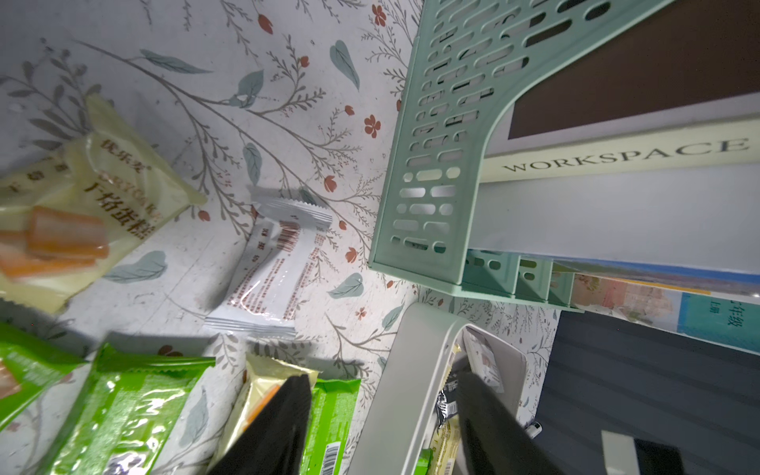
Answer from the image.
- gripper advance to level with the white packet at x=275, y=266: 7.0 cm
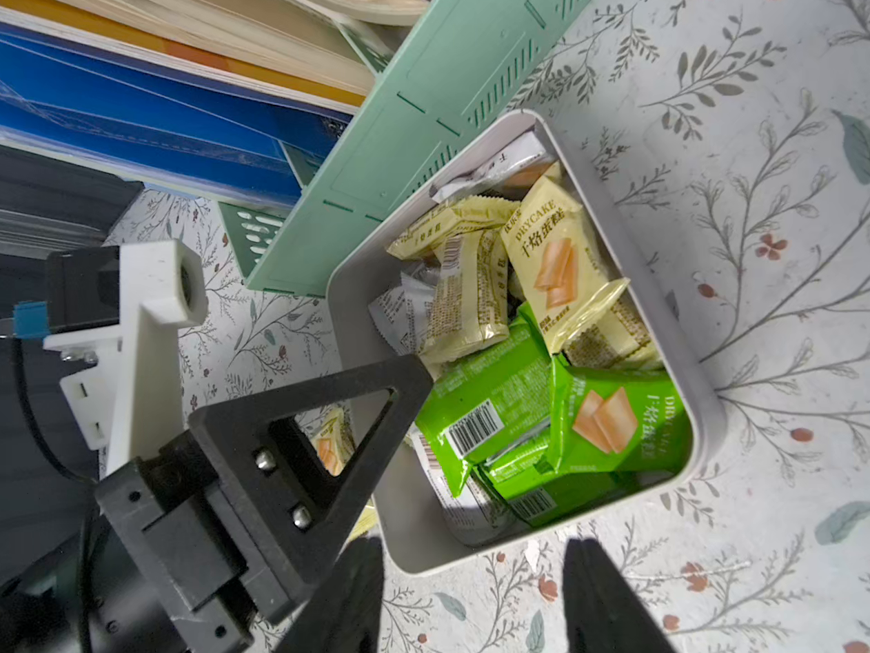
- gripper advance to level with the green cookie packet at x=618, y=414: 10.5 cm
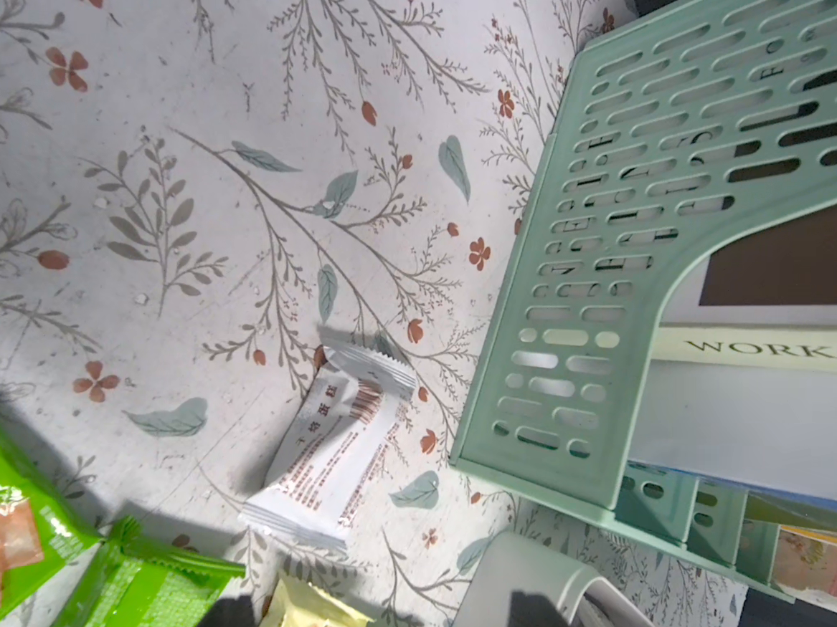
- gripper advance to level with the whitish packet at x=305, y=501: 8.3 cm
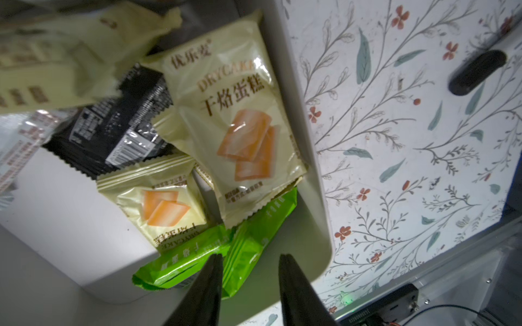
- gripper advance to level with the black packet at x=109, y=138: 2.8 cm
